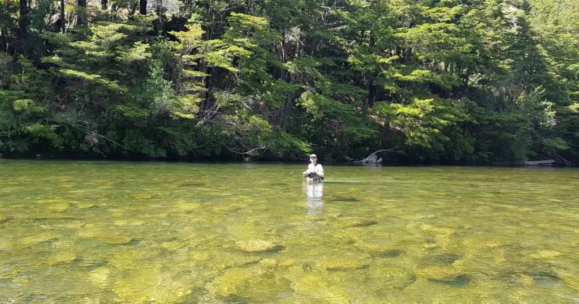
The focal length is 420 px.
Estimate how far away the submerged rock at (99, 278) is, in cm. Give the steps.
Endpoints: (89, 274), (109, 274)
True size ≈ 20.5 cm
Size in the image = 109 - 89 = 20 px
Depth = focal length × true size / size in the image = 420 × 20.5 / 20 = 430.5 cm
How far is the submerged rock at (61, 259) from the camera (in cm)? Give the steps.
Endpoints: (48, 260), (76, 256)
True size ≈ 32.1 cm
Size in the image = √((76 - 48)² + (260 - 256)²) = 28 px
Depth = focal length × true size / size in the image = 420 × 32.1 / 28 = 481.5 cm
